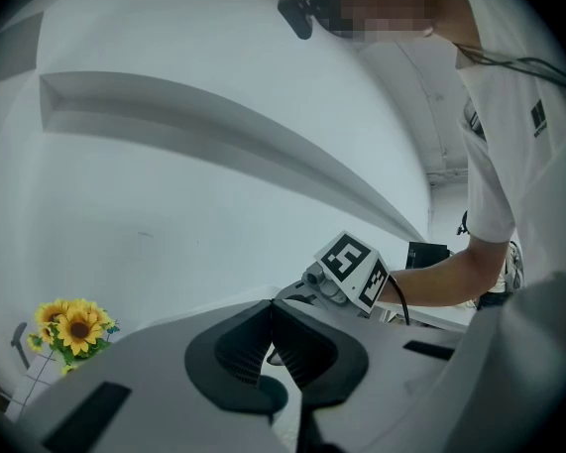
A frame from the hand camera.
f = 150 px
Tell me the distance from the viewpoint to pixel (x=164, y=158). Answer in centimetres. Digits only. 36.9
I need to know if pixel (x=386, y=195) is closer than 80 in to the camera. Yes.
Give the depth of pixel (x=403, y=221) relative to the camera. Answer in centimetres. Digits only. 139.9
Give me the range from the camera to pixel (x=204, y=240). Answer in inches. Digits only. 18.2
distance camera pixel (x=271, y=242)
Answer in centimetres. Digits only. 60.7
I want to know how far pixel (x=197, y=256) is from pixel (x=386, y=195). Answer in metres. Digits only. 1.143
